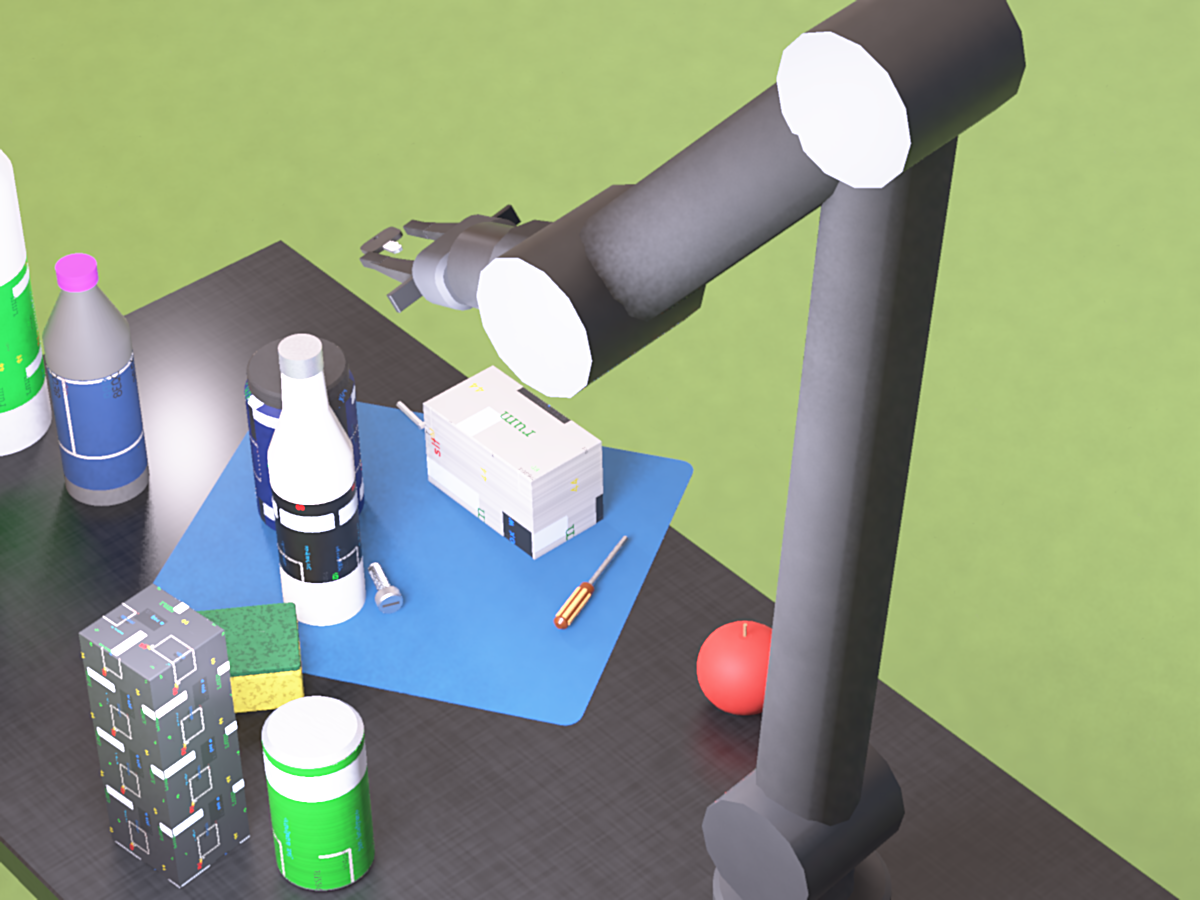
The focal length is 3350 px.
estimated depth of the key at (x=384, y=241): 2.15 m
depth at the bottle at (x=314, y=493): 2.35 m
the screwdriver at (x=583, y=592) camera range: 2.43 m
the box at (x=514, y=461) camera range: 2.45 m
